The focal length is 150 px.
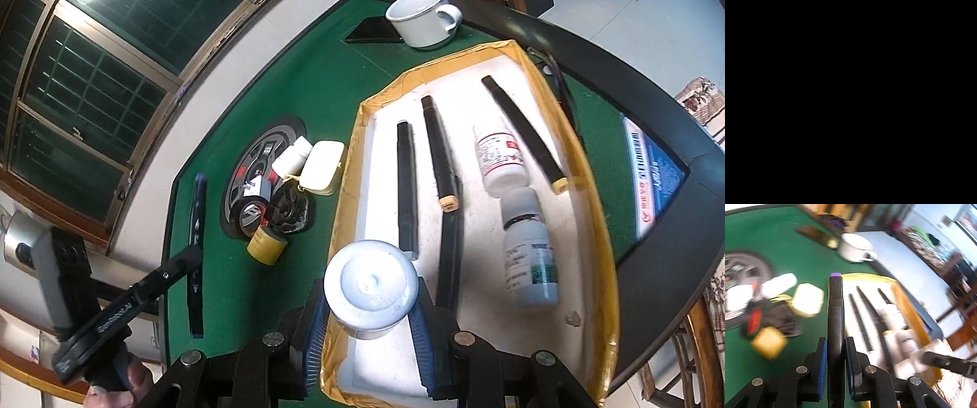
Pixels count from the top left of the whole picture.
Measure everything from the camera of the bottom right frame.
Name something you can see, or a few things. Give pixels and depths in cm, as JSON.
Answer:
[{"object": "black marker", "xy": [835, 328], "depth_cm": 11.4}, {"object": "yellow-rimmed white tray", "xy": [910, 311], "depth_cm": 35.5}]

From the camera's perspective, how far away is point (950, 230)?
3210 mm

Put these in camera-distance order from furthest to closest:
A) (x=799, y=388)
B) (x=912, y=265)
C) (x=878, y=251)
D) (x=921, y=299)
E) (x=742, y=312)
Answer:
1. (x=912, y=265)
2. (x=878, y=251)
3. (x=921, y=299)
4. (x=742, y=312)
5. (x=799, y=388)

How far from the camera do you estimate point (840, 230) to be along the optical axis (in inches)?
21.45

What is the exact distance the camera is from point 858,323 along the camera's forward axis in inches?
11.75

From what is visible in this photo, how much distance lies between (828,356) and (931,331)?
1.326 feet

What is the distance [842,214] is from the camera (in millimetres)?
1478

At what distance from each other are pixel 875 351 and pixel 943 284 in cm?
403.6

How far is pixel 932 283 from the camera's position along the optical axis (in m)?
2.984

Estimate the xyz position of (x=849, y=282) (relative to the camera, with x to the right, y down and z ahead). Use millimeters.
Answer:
(-3, -60, 364)

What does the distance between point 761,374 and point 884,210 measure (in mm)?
3615

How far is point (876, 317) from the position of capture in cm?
33.2

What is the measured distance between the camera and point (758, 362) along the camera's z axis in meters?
0.180

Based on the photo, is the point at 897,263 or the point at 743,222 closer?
the point at 743,222

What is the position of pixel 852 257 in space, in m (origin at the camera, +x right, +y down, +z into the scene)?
(0.005, -0.140, 0.414)

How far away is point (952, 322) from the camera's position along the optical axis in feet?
7.875

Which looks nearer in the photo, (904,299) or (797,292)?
(797,292)

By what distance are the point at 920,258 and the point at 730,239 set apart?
13.894 ft
